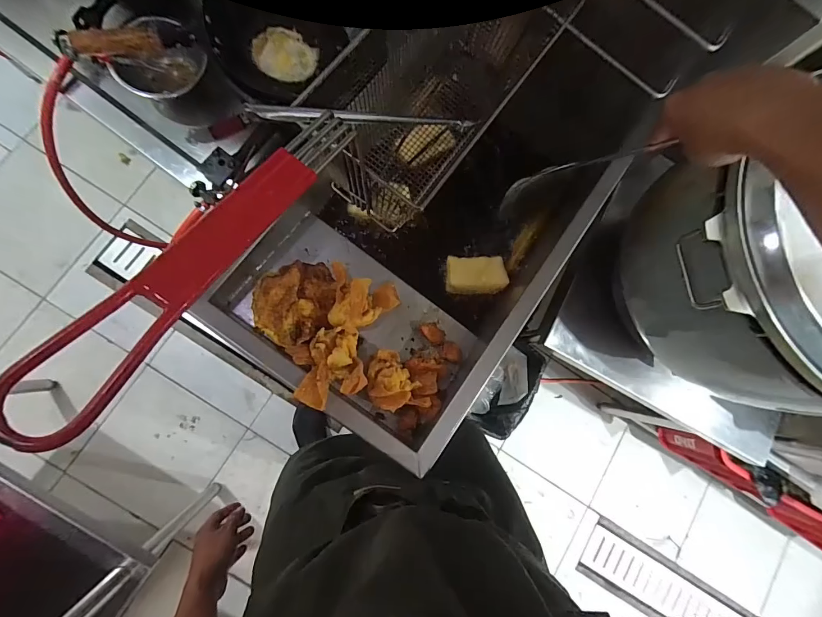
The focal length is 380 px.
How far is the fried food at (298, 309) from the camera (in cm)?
56.9
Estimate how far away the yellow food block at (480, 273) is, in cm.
66.6
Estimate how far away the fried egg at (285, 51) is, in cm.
68.2
